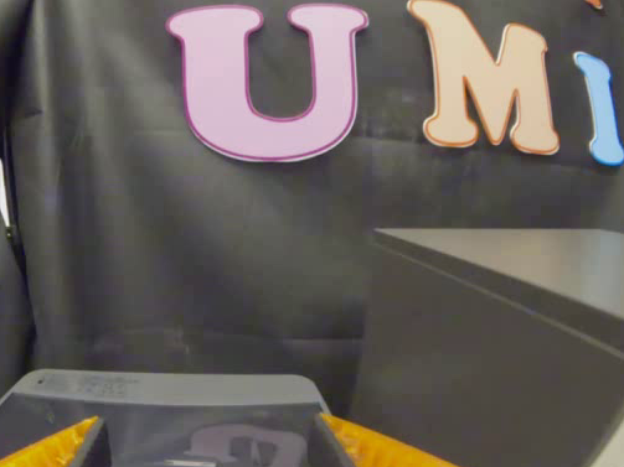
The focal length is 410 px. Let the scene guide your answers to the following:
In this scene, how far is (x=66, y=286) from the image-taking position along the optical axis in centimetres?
42.2

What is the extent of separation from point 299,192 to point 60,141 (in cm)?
30.2

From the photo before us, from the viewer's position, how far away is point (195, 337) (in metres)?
0.461

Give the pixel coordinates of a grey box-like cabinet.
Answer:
(551, 346)

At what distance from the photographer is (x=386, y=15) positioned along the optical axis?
1.654 ft

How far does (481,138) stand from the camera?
0.548 metres

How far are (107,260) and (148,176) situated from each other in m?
0.126

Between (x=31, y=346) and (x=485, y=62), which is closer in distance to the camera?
(x=31, y=346)

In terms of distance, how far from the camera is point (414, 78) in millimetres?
512

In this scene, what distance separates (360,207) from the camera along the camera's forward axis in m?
0.499

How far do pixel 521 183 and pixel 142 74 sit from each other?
56.0 cm

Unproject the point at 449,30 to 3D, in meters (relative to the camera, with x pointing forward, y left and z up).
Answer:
(0.532, -0.234, 0.356)

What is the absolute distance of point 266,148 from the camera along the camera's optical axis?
47.1 cm

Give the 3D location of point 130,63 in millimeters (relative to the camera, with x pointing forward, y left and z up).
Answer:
(434, 212, 252)

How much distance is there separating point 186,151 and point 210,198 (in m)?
0.071

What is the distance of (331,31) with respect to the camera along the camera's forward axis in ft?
1.561

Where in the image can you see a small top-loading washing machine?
[178,394]
